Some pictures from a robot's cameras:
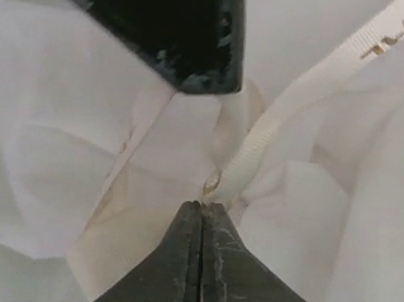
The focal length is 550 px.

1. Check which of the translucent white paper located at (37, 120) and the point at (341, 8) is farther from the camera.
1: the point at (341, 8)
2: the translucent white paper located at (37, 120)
1
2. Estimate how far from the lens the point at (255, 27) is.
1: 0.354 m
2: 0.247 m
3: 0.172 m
2
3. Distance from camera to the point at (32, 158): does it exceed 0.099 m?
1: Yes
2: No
1
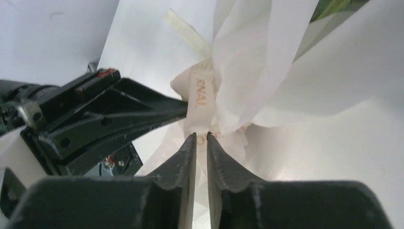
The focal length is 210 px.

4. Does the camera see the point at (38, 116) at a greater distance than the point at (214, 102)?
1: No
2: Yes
1
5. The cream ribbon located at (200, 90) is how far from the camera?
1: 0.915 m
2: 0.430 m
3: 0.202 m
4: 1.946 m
3
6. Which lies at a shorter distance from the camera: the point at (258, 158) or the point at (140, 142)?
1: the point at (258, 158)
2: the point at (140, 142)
1
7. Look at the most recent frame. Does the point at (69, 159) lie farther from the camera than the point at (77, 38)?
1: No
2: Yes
1
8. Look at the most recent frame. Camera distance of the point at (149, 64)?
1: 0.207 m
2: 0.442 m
2
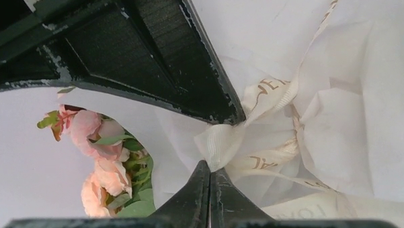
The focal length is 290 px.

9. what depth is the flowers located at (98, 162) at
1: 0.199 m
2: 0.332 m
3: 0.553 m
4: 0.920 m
2
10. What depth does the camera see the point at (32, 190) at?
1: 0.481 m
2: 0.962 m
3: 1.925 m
1
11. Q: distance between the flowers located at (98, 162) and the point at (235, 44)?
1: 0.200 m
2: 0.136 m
1
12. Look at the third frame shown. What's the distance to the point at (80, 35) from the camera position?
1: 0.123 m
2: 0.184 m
1
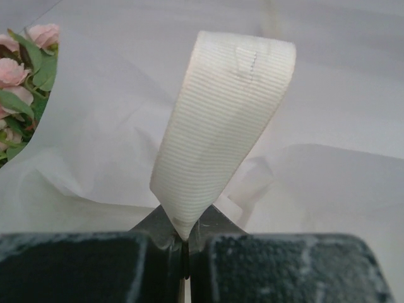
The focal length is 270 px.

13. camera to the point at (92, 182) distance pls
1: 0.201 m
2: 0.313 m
1
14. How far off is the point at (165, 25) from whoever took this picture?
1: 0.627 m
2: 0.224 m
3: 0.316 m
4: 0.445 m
4
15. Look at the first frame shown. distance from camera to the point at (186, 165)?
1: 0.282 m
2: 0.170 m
2
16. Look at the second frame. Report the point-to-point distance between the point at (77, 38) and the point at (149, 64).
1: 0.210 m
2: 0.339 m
2
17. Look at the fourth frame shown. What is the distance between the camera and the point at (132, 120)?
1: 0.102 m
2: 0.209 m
2
